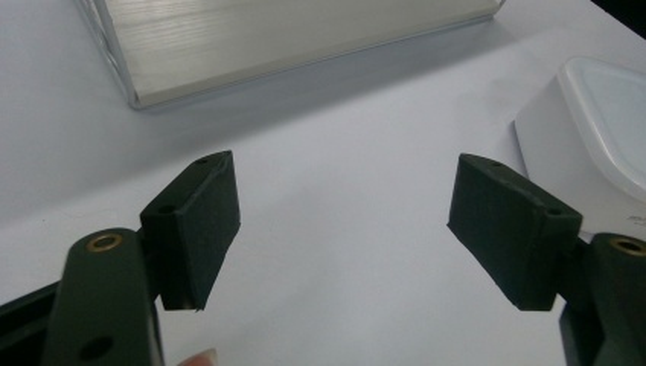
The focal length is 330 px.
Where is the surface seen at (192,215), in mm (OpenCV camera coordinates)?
(-31, 8, 78)

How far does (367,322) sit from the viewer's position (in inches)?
6.94

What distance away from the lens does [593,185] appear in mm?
209

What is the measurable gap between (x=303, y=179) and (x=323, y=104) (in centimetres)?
6.9

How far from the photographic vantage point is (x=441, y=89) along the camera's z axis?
294 mm

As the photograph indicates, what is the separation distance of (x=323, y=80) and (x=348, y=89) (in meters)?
0.021

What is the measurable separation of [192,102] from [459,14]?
285 millimetres

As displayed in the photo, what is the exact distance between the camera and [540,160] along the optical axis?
0.253m

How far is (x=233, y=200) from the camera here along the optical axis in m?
0.106

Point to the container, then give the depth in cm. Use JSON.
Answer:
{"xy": [602, 138], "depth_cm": 20.1}

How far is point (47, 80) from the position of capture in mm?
204

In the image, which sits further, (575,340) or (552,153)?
(552,153)

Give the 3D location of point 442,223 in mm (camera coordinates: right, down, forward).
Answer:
(80, 27, 221)

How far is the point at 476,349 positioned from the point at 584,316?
0.138 m

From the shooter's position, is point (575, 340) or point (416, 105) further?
point (416, 105)

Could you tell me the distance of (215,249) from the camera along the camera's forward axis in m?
0.091

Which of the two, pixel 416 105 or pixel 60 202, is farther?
pixel 416 105

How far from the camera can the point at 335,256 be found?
19.1 centimetres
